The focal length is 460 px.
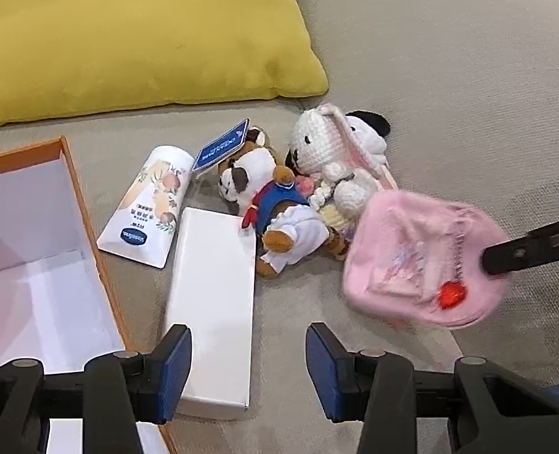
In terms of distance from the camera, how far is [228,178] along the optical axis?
360 millimetres

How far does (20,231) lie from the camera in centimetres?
28.3

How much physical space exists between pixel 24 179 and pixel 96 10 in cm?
25.4

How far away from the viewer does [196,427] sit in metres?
0.280

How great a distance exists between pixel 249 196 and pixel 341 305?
11.8 centimetres

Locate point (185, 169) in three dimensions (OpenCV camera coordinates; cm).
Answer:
(-8.1, -5.0, 39.1)

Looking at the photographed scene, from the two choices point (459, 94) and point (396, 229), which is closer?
point (396, 229)

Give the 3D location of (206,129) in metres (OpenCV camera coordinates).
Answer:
(-0.078, -0.104, 0.480)

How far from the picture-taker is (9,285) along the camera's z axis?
0.297 m

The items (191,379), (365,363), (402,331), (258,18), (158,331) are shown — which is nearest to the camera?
(365,363)

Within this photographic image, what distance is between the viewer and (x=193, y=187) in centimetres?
40.9

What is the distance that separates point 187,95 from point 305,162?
183 mm

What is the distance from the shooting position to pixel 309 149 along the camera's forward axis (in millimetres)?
374

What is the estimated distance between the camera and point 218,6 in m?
0.469

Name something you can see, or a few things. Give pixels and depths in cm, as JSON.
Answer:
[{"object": "cream tube", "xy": [151, 208], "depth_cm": 36.2}, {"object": "pink pouch", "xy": [419, 267], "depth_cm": 31.5}, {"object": "beige sofa", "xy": [465, 72], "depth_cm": 40.4}, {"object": "long white box", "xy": [214, 313], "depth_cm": 30.5}]

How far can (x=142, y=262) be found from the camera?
343 millimetres

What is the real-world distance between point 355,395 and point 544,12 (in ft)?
1.408

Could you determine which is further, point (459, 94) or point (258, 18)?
point (258, 18)
